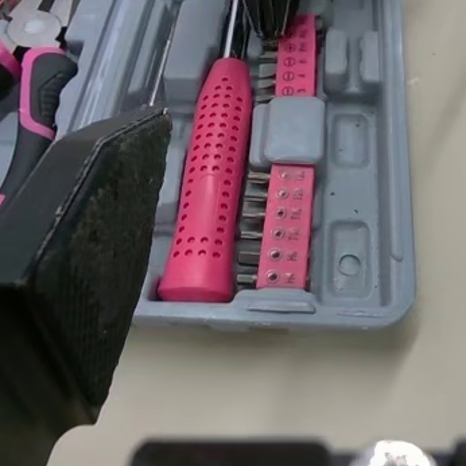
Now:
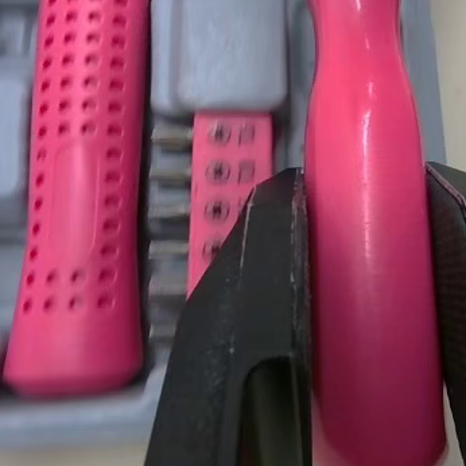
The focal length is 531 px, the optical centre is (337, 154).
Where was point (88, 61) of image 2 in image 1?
[219, 136]
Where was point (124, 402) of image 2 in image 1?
[220, 312]
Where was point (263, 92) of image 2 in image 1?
[310, 153]
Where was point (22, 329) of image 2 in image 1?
[172, 265]
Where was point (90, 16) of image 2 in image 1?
[222, 115]
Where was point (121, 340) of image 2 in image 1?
[222, 277]
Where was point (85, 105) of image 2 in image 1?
[216, 157]
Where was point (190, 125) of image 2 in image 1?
[269, 172]
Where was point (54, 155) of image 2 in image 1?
[197, 181]
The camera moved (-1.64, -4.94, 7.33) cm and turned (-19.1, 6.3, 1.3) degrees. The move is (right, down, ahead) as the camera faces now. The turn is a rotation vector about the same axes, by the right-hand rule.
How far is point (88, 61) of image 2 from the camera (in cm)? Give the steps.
In image 1: (219, 136)
Lens distortion: small
With the camera's turn undone = (219, 136) rotated by (19.1, -6.3, -1.3) degrees = (142, -50)
Parallax in y = -50 - 61 = -111 px
Pixels from centre = -50 - 154 = -204 px
Depth = (focal length * move down - pixels from centre * move ahead) / parallax = (531 * (-4.94) - (-204) * 7.33) / (-111) = (-2623.14 - (-1495.32)) / (-111) = -1127.82 / (-111) = 10.2 cm
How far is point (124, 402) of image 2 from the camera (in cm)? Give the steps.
In image 1: (220, 312)
Lens distortion: small
With the camera's turn undone = (220, 312) rotated by (19.1, -6.3, -1.3) degrees = (165, 136)
Parallax in y = 136 - 402 = -266 px
Pixels from centre = 136 - 154 = -18 px
Depth = (focal length * move down - pixels from centre * move ahead) / parallax = (531 * (-4.94) - (-18) * 7.33) / (-266) = (-2623.14 - (-131.94)) / (-266) = -2491.2 / (-266) = 9.4 cm
